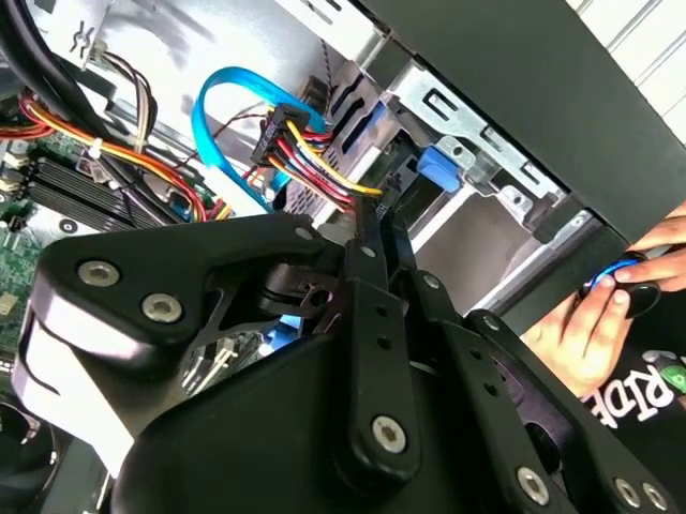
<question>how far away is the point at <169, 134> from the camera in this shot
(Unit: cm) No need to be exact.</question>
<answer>29</answer>
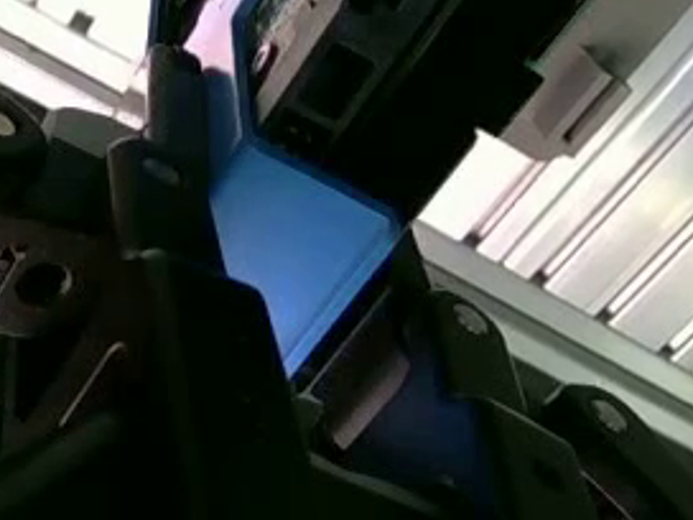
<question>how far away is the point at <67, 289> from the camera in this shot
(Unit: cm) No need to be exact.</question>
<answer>11</answer>
